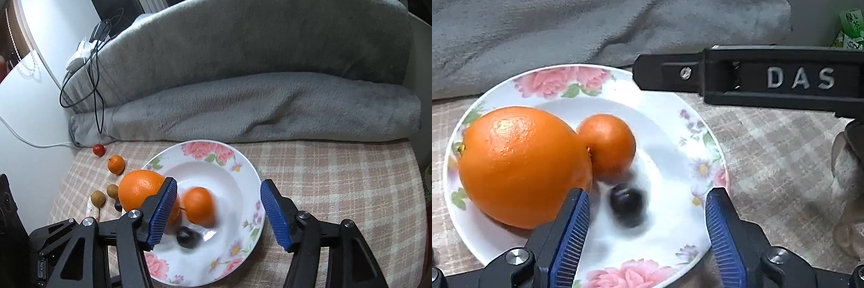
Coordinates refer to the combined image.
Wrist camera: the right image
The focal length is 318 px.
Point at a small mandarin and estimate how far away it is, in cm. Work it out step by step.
Pixel: (608, 147)
Opposite edges: (597, 113), (622, 177)
Size in pixels = √((622 − 597)² + (177 − 113)²) = 69 px
Physical size ≈ 4.3 cm
Depth = focal length × physical size ÷ size in pixels = 318 × 4.3 ÷ 69 = 19.8 cm
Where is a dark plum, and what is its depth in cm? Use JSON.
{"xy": [626, 202], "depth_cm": 18.1}
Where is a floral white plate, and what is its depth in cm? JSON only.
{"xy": [696, 133], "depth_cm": 22.7}
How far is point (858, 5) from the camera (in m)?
0.61
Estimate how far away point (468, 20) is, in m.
0.22
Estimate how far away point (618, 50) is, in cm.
30.3
